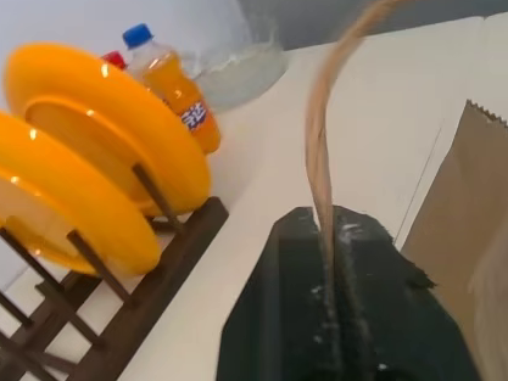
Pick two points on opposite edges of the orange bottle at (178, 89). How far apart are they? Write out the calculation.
True span ~ 15.1 cm
Opposite edges: (124, 32), (220, 134)
Apparent span = sqrt((220 - 124)**2 + (134 - 32)**2) = 140 px
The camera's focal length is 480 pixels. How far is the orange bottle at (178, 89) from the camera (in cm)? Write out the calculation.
Depth = focal length * true span / apparent span = 480 * 15.1 / 140 = 51.8 cm
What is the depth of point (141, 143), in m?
0.341
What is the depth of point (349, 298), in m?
0.065
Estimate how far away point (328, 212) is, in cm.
8.4
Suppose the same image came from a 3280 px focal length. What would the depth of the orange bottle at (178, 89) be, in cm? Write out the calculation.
Depth = focal length * true span / apparent span = 3280 * 15.1 / 140 = 353.8 cm
